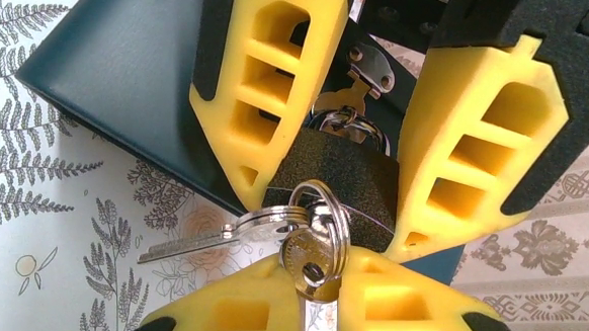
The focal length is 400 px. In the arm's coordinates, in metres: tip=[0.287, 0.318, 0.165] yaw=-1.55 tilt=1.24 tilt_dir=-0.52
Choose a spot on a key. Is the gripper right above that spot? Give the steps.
Key: at (311, 265)
Where the gripper would land: (20, 304)
Error right in the picture ≈ -0.014 m, ignoring height (the point only appears right of the landing spot because of the viewpoint)
Error up in the picture ≈ -0.001 m
Picture right, in the arm's axes = (cos(yaw), sin(yaw)) = (cos(-1.55), sin(-1.55)) = (0.021, -1.000)
Picture up, in the arm's axes = (-sin(yaw), cos(yaw)) = (1.000, 0.021)
Move = error right × picture right + error up × picture up = -0.014 × (0.021, -1.000) + (-0.001) × (1.000, 0.021) = (-0.001, 0.014) m
Goal = tip + move = (0.287, 0.318) + (-0.001, 0.014) = (0.286, 0.332) m
Distance to move = √((-0.001)² + 0.014²) = 0.014 m
Lined up (within 0.02 m)? 0.014 < 0.02, so yes
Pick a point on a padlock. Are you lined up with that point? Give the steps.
Padlock: at (334, 172)
Where the gripper would land: (20, 304)
Error right in the picture ≈ -0.008 m, ignoring height (the point only appears right of the landing spot because of the viewpoint)
Error up in the picture ≈ 0.020 m
Picture right, in the arm's axes = (cos(yaw), sin(yaw)) = (cos(-1.55), sin(-1.55)) = (0.021, -1.000)
Picture up, in the arm's axes = (-sin(yaw), cos(yaw)) = (1.000, 0.021)
Move = error right × picture right + error up × picture up = -0.008 × (0.021, -1.000) + 0.020 × (1.000, 0.021) = (0.020, 0.008) m
Goal = tip + move = (0.287, 0.318) + (0.020, 0.008) = (0.307, 0.326) m
Distance to move = √(0.020² + 0.008²) = 0.022 m
Lined up (within 0.02 m)? 0.022 ≥ 0.02, so no
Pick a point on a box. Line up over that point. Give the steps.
Box: at (128, 70)
Where the gripper would land: (20, 304)
Error right in the picture ≈ -0.040 m, ignoring height (the point only appears right of the landing spot because of the viewpoint)
Error up in the picture ≈ 0.048 m
Picture right, in the arm's axes = (cos(yaw), sin(yaw)) = (cos(-1.55), sin(-1.55)) = (0.021, -1.000)
Picture up, in the arm's axes = (-sin(yaw), cos(yaw)) = (1.000, 0.021)
Move = error right × picture right + error up × picture up = -0.040 × (0.021, -1.000) + 0.048 × (1.000, 0.021) = (0.047, 0.041) m
Goal = tip + move = (0.287, 0.318) + (0.047, 0.041) = (0.334, 0.359) m
Distance to move = √(0.047² + 0.041²) = 0.062 m
Lined up before moving (within 0.02 m)? 0.062 ≥ 0.02, so no
